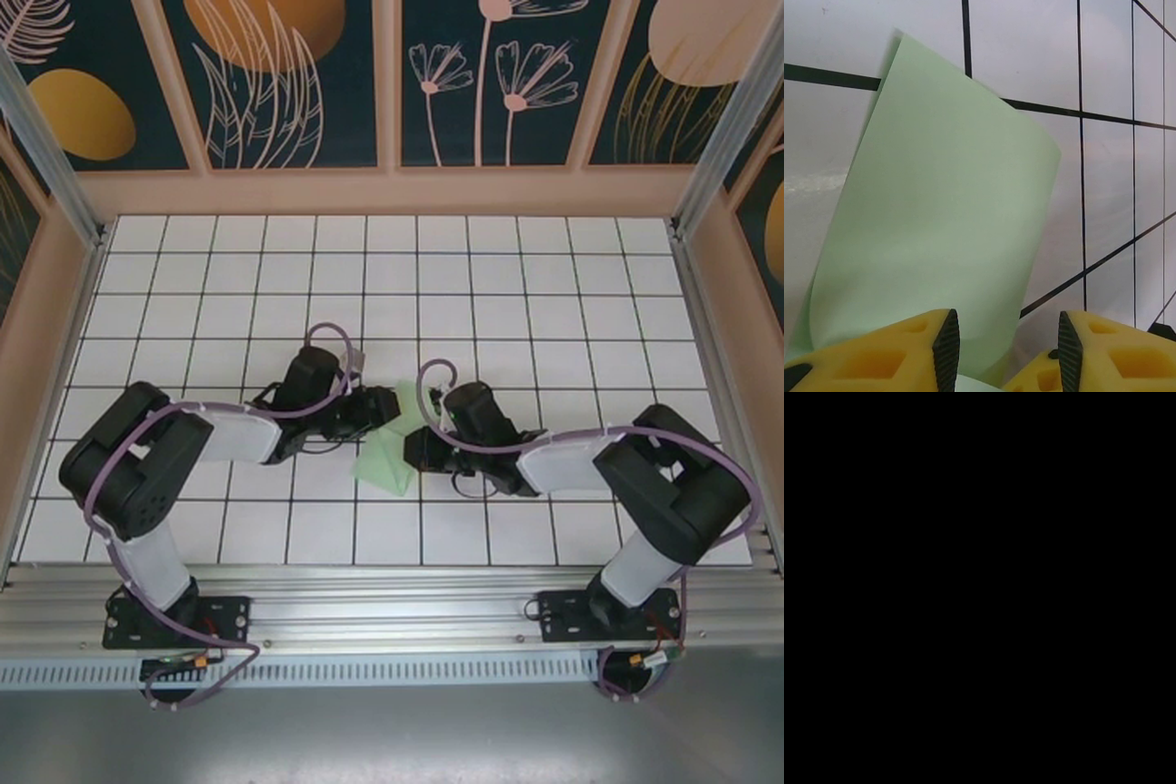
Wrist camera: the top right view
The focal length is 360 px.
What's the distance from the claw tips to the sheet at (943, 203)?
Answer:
5.5 cm.
